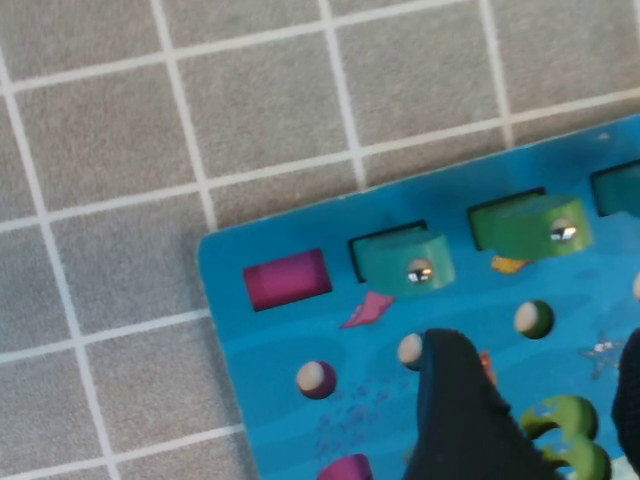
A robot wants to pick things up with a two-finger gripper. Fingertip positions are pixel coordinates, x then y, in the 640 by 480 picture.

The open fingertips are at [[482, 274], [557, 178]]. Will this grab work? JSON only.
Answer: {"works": true}

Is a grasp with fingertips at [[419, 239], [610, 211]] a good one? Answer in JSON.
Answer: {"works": false, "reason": "blocked"}

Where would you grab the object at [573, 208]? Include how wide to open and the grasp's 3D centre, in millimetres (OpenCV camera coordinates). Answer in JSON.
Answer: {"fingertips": [[499, 168], [534, 282]], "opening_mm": 35, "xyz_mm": [57, -6, 178]}

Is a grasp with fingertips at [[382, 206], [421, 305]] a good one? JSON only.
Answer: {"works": true}

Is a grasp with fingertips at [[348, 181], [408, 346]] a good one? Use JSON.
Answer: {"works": true}

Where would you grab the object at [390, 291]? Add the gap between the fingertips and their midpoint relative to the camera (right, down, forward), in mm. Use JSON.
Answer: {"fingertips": [[382, 199], [409, 315]], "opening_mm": 35, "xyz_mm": [22, 3, 177]}

